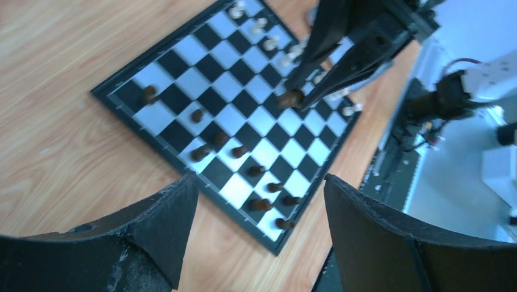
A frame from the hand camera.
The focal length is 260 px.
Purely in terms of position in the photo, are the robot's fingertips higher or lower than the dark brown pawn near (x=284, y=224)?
The robot's fingertips are higher in the photo.
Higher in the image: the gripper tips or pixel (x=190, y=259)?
In the image, the gripper tips appear higher than pixel (x=190, y=259).
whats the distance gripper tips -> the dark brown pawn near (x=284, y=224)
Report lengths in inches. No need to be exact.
About 9 inches from the dark brown pawn near (x=284, y=224).
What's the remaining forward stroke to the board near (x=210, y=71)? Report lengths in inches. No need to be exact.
10 inches ahead.
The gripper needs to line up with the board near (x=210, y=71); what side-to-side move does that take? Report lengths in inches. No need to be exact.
Just about 3 inches left.
